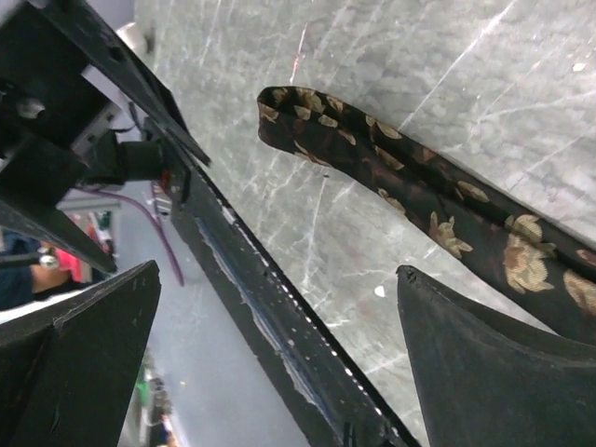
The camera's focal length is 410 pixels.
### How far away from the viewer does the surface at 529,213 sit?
about 8.2 inches

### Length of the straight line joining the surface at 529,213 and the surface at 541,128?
about 1.7 inches

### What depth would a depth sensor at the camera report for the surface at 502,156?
about 8.6 inches

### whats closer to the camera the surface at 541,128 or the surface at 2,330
the surface at 2,330

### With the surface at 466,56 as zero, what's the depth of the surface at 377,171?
about 1.5 inches

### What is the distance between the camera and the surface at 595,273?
about 7.2 inches

